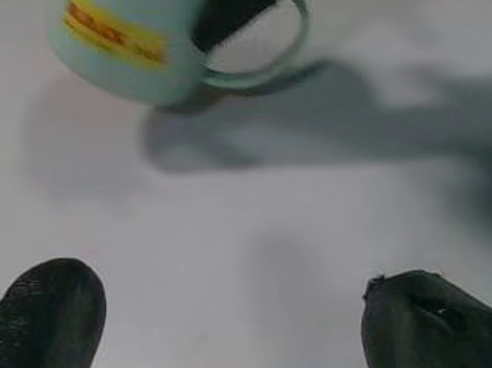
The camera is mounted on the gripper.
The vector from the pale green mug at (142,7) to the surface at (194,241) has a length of 10 centimetres.
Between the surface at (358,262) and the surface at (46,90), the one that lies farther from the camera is the surface at (46,90).
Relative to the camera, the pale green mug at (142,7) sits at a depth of 24 centimetres.
